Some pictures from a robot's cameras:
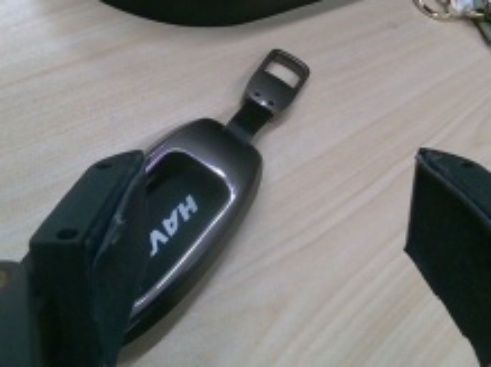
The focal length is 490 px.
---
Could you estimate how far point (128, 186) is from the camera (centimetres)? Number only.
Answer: 8.6
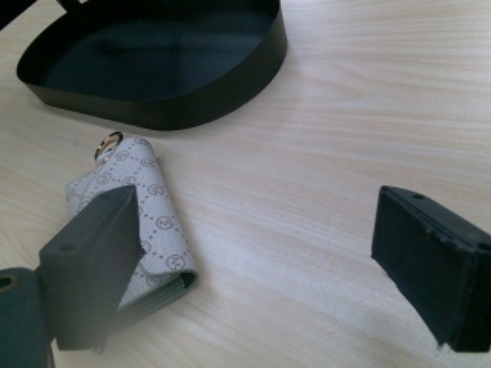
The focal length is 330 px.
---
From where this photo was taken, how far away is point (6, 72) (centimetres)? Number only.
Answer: 41.1
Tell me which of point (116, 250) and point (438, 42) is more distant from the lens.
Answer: point (438, 42)
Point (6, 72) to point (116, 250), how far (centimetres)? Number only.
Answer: 46.2
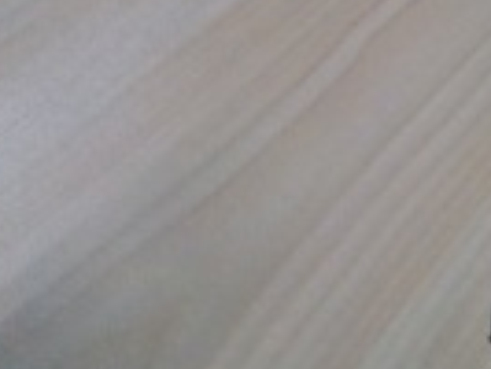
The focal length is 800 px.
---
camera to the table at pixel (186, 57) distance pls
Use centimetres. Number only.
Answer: 16.8
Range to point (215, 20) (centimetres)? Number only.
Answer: 17.5
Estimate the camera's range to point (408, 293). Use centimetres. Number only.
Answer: 16.3
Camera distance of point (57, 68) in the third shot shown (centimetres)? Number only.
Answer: 15.7
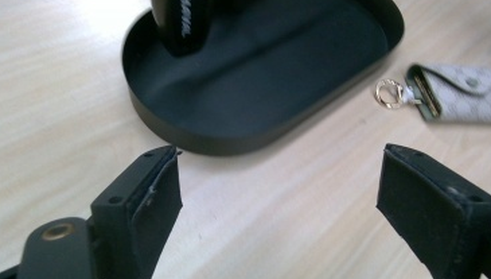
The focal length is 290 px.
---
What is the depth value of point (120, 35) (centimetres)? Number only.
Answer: 26.9
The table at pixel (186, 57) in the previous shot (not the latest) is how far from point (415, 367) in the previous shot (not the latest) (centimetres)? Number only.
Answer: 7.6
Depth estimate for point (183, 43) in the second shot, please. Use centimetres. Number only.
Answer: 30.7
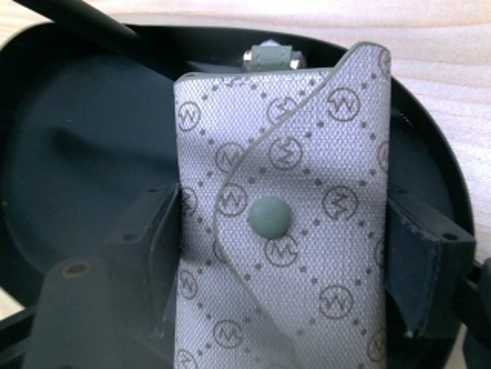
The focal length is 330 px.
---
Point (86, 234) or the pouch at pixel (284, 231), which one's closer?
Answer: pouch at pixel (284, 231)
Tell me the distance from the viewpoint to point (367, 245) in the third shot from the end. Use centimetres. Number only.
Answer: 16.5
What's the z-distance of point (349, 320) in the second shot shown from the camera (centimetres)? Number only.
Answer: 14.0
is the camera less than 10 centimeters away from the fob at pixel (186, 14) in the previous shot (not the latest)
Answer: No
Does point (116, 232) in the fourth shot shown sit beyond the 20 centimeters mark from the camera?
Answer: No
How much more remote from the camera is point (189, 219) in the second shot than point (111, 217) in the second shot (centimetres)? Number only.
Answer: 11.5
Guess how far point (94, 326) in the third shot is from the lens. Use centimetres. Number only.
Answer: 13.8
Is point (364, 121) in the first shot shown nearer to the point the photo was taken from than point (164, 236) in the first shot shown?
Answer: No
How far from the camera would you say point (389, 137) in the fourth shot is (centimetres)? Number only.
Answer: 25.7
